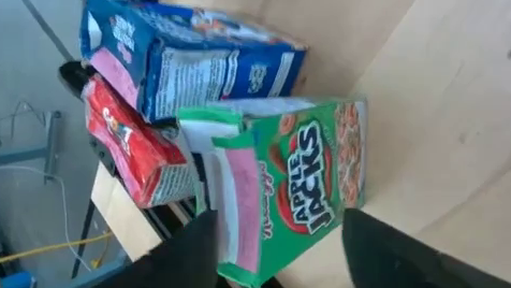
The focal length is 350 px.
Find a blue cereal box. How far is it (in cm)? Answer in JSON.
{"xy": [180, 56], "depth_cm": 17.1}
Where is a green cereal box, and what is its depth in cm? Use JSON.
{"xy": [292, 128], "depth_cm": 14.0}
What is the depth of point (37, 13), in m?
2.479
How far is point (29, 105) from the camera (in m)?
2.974
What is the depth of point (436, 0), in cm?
18.2
